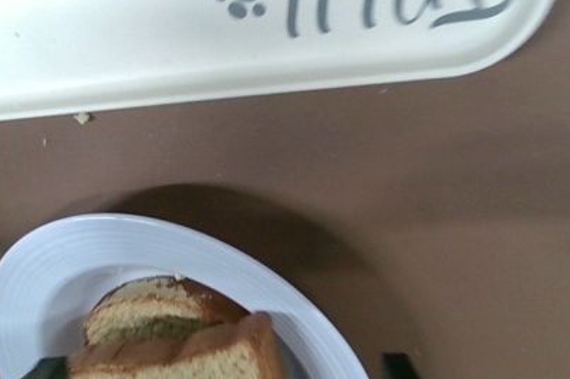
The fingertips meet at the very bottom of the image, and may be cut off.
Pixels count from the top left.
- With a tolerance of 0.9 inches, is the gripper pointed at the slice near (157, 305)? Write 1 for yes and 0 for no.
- 0
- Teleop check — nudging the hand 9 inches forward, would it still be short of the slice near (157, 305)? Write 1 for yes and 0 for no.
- 0
